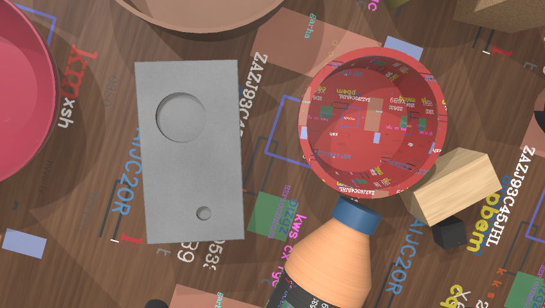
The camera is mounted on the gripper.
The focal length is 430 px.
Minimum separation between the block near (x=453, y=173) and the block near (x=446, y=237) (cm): 1.4
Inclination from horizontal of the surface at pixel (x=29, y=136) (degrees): 39
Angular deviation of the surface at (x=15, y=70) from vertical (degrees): 90
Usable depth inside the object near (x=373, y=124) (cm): 3.8
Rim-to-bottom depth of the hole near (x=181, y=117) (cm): 0.3
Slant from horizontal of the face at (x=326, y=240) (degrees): 55
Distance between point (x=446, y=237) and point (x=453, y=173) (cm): 5.3
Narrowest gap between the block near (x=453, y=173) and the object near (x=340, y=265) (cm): 2.3
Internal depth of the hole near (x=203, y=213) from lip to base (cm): 0.3
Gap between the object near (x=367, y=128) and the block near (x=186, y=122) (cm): 3.4
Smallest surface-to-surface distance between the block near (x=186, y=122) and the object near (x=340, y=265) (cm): 3.6
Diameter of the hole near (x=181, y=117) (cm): 2.7
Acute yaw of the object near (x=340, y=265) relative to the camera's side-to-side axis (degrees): 65
